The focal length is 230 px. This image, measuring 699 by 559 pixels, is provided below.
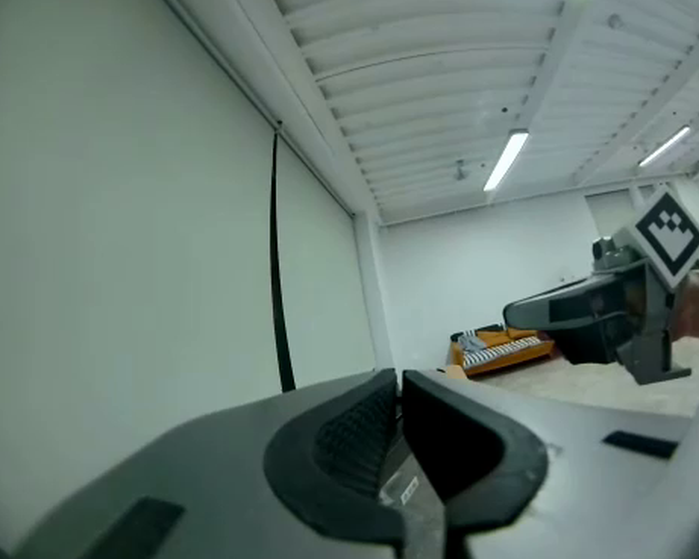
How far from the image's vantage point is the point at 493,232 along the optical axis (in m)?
3.529

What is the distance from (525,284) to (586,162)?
8.375 feet

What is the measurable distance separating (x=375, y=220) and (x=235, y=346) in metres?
3.087

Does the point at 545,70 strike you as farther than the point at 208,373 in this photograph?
Yes

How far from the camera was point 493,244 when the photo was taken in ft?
11.514

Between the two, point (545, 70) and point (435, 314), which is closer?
point (545, 70)

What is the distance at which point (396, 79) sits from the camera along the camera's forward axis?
1.393 metres

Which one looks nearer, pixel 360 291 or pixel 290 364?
pixel 290 364

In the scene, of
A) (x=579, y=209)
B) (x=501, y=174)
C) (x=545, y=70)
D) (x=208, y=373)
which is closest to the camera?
(x=208, y=373)

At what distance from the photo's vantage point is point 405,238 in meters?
4.017

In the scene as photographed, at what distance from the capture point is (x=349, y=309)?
233.1 centimetres

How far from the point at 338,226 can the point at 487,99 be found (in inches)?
79.86

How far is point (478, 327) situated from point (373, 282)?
2.063m

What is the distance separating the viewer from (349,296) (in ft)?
7.903

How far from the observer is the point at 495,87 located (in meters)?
1.356

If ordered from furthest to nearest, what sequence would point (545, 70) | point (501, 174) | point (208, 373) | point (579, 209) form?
point (579, 209) > point (501, 174) > point (545, 70) > point (208, 373)

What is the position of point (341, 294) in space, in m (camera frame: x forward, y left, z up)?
(2.206, 0.074, -0.145)

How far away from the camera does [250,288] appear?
3.569 feet

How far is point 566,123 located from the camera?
1.621 metres

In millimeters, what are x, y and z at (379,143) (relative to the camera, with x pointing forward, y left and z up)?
(2177, -278, 1449)

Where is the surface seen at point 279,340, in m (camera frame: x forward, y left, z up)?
(1.216, 0.371, -0.319)

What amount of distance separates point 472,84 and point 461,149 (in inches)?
39.23

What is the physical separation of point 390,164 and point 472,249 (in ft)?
7.148
